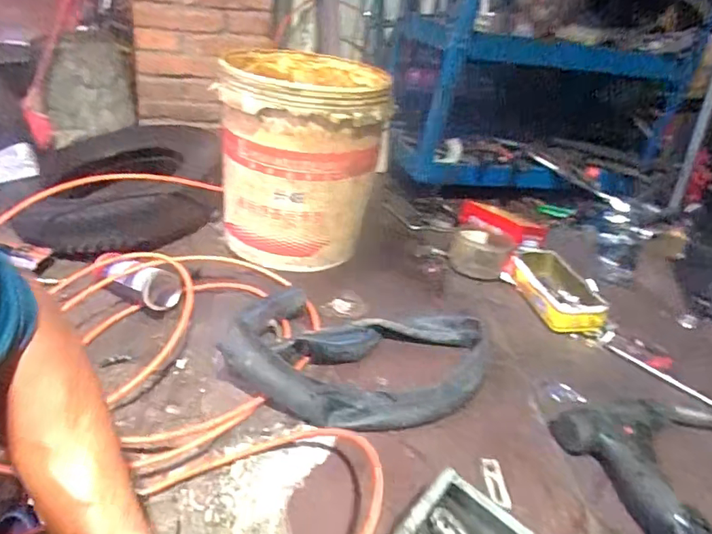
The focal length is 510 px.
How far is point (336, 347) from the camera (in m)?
0.64
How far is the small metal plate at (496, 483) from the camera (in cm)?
59.2
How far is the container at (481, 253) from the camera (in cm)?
103.8
